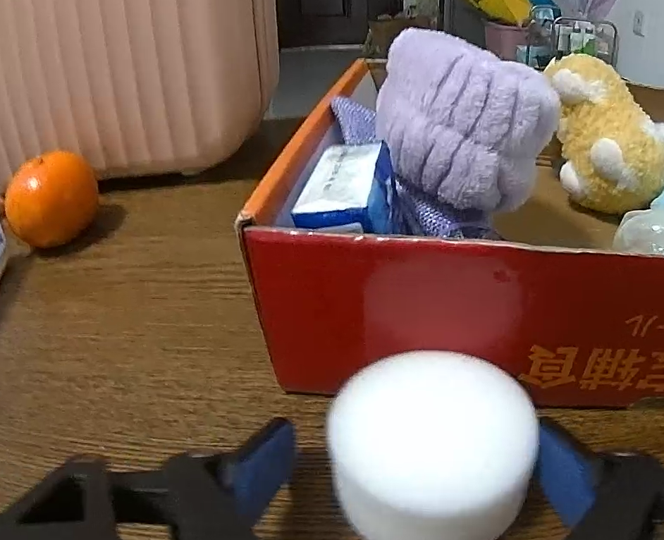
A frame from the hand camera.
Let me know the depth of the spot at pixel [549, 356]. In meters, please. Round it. 0.16 m
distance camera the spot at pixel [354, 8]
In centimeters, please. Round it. 412 cm
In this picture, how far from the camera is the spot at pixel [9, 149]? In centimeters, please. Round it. 34 cm
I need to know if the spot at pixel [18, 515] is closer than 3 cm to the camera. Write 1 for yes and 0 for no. 0
